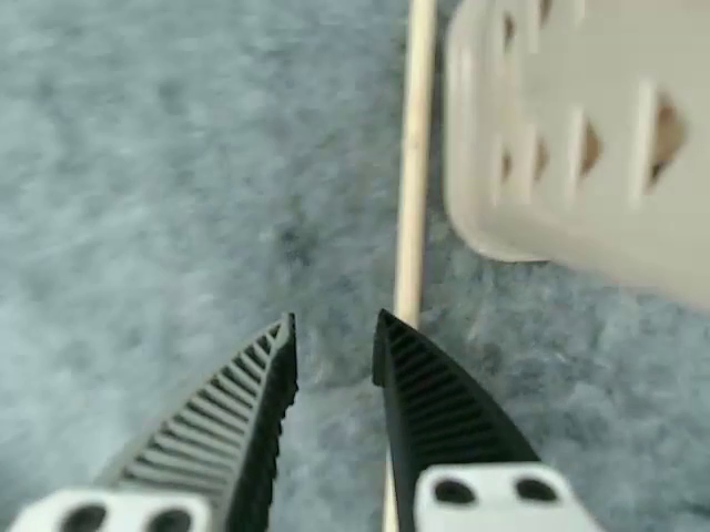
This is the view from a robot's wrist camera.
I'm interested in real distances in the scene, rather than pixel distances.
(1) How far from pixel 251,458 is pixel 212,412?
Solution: 1.1 cm.
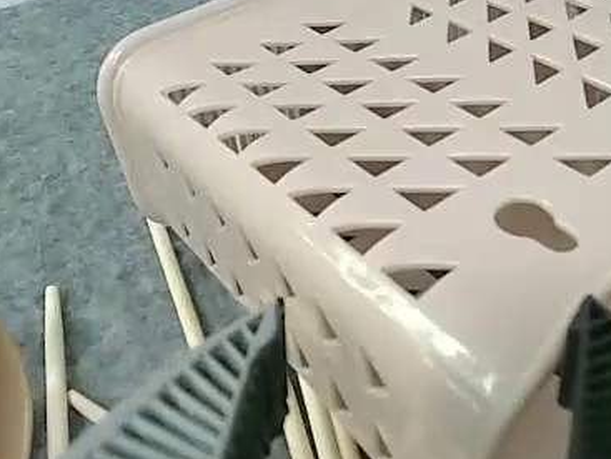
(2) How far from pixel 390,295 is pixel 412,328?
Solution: 0.8 cm.
